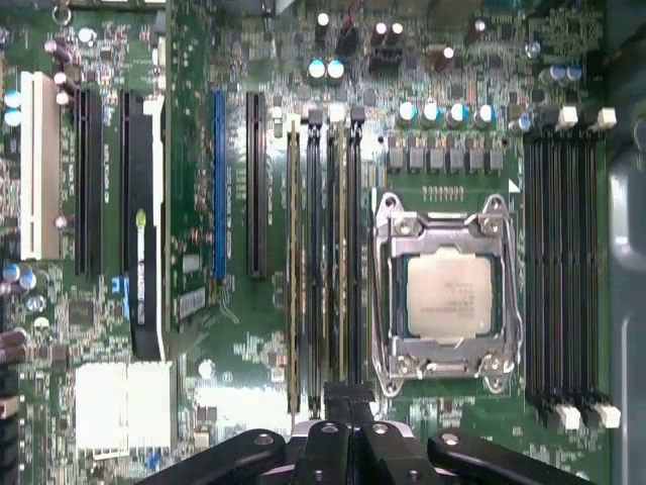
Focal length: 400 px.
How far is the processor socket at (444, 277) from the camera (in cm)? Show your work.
True span ≈ 8.3 cm
Opposite edges: (443, 213), (447, 377)
Span in pixels = √((447 − 443)² + (377 − 213)²) = 164 px
Distance from the camera = focal length × true span / span in pixels = 400 × 8.3 / 164 = 20.2 cm
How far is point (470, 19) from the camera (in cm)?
19.7
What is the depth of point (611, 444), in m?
0.210
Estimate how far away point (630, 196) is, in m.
0.206
